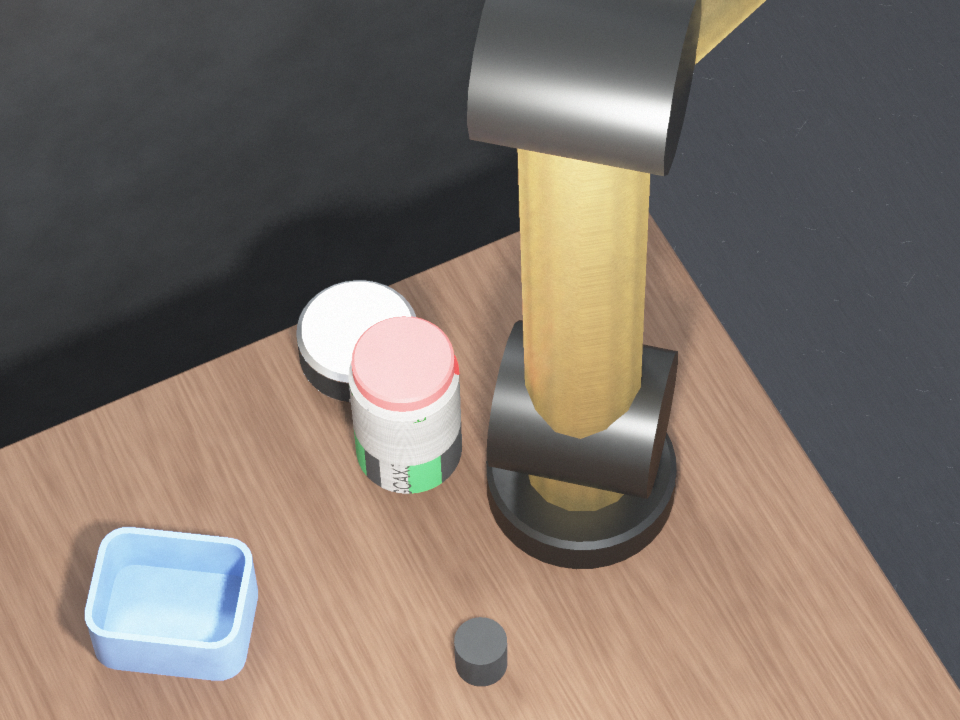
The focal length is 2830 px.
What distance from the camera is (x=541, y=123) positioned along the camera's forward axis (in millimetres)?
1481

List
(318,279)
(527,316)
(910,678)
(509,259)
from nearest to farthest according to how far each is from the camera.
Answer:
(527,316) < (910,678) < (509,259) < (318,279)

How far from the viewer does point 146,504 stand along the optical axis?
76.23 inches

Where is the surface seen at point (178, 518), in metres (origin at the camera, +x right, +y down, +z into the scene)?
(-0.205, 0.108, 1.930)

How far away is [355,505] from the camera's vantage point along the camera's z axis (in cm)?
193.3

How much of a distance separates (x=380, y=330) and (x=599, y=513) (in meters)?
0.191

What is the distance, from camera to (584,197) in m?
1.553

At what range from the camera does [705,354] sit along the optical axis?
199.4 cm

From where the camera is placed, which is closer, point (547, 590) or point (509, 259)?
point (547, 590)

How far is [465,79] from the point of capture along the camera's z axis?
7.296 feet

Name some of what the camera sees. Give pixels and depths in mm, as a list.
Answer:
- jar (406, 404): 1838 mm
- cylinder (481, 651): 1837 mm

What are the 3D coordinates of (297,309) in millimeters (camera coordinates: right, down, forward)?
(-153, -42, 2371)

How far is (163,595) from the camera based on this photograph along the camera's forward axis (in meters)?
1.895

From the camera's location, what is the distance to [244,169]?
218.1 centimetres

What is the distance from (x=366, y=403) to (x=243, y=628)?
16.7 cm

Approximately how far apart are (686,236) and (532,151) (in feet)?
4.177

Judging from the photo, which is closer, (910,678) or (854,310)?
(910,678)

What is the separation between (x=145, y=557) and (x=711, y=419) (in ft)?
1.315
